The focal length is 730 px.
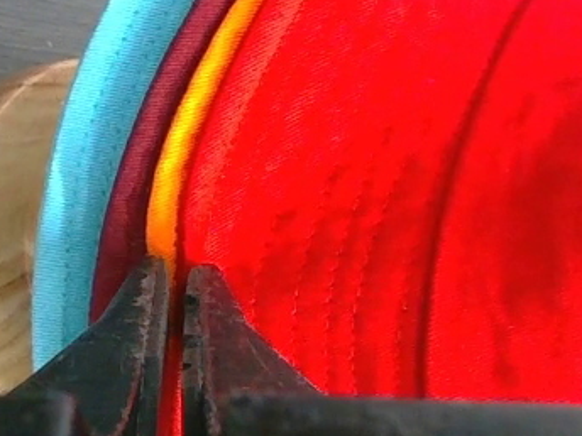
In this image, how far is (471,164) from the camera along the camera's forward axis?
15.7 centimetres

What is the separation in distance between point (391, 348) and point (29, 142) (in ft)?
0.553

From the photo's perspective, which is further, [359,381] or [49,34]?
[49,34]

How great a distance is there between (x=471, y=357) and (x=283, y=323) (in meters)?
0.036

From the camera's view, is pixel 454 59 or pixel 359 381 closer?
pixel 359 381

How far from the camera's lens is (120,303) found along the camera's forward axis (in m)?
0.114

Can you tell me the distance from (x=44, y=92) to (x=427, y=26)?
0.157 metres

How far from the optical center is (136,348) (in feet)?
0.310

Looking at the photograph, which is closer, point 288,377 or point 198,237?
point 288,377

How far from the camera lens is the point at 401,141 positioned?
0.158 meters

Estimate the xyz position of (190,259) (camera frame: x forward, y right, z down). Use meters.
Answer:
(0.140, -0.020, 0.008)

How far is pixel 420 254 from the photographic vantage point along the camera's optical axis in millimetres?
151

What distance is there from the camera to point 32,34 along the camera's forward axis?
28.9cm

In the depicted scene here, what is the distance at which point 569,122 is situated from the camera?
0.162 meters

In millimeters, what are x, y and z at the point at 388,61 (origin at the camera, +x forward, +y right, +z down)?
(162, 20, -34)

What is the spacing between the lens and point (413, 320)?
14.8cm

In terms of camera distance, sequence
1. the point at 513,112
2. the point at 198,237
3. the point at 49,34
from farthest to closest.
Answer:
the point at 49,34, the point at 513,112, the point at 198,237

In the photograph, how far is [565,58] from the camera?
0.558 ft

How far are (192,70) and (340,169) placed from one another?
37 mm

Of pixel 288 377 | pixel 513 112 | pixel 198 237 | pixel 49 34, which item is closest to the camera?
pixel 288 377

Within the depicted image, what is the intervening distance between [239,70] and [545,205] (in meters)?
0.067

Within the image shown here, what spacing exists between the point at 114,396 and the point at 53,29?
0.257 metres

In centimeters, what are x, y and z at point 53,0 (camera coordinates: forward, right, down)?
(29.9, -10.2, -9.4)
